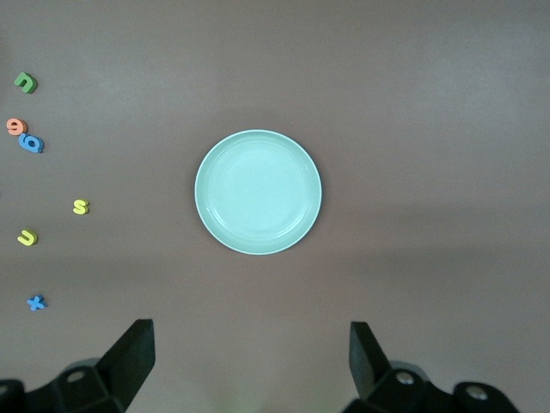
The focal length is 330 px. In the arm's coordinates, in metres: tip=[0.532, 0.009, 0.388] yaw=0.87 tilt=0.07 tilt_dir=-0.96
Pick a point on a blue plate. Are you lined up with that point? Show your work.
Blue plate: at (259, 181)
Spot straight below the gripper: (272, 201)
Error right in the image ≈ -0.021 m
Error up in the image ≈ 0.033 m
Image right, in the arm's axes = (cos(yaw), sin(yaw)) = (cos(0.87), sin(0.87)) = (0.645, 0.764)
Image up, in the arm's axes = (-sin(yaw), cos(yaw)) = (-0.764, 0.645)
Move = error right * image right + error up * image up = -0.021 * (0.645, 0.764) + 0.033 * (-0.764, 0.645) = (-0.039, 0.005) m
Goal = tip + move = (0.532, 0.009) + (-0.039, 0.005) = (0.493, 0.014) m
Length of the move = sqrt((-0.039)^2 + 0.005^2) = 0.039 m
Lined up (within 0.02 m)? 0.039 >= 0.02, so no
